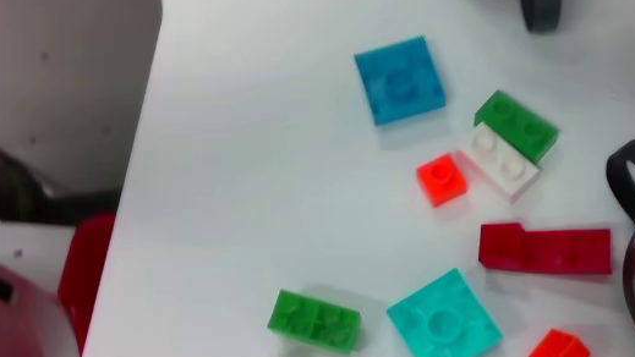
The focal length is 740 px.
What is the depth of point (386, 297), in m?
0.28
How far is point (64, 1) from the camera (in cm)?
73.0
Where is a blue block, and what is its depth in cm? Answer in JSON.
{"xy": [400, 78], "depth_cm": 31.2}
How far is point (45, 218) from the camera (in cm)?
107.3
